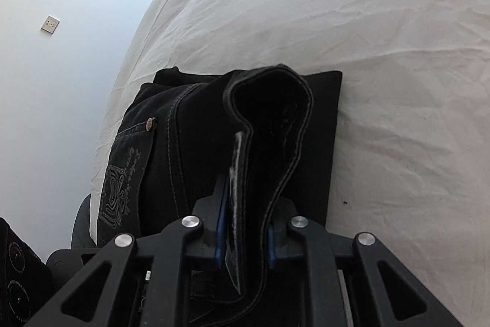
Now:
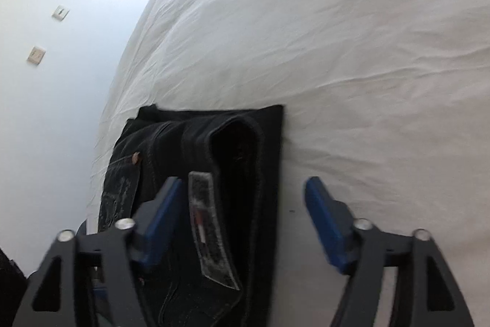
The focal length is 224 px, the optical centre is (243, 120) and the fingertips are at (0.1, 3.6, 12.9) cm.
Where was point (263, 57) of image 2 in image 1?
[310, 18]
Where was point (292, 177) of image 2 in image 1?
[349, 160]
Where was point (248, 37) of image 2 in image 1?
out of view
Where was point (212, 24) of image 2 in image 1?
out of view
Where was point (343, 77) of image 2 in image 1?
[408, 47]
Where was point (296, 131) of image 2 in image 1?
[356, 104]
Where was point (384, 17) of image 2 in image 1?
out of view
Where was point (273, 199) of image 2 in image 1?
[326, 187]
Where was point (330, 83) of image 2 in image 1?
[394, 52]
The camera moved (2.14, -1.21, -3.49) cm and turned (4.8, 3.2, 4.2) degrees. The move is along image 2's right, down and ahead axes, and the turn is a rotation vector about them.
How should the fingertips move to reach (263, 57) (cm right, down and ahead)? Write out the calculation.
Match in image 1: (310, 18)
Lens distortion: too large to triangulate
Estimated depth ≈ 21.3 cm
Right of the camera ≈ 2.0 cm
Down from the camera ≈ -6.2 cm
Offset = (right, down, depth) − fingertips = (2.0, -6.2, 21.3) − (0.1, 3.6, 12.9) = (1.9, -9.8, 8.4) cm
Would closing now pinch that exact spot? no
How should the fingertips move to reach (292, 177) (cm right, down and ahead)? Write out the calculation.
Match in image 1: (349, 160)
Lens distortion: too large to triangulate
Estimated depth ≈ 15.3 cm
Right of the camera ≈ 3.5 cm
Down from the camera ≈ 4.1 cm
Offset = (right, down, depth) − fingertips = (3.5, 4.1, 15.3) − (0.1, 3.6, 12.9) = (3.4, 0.5, 2.4) cm
Would closing now pinch that exact spot? no
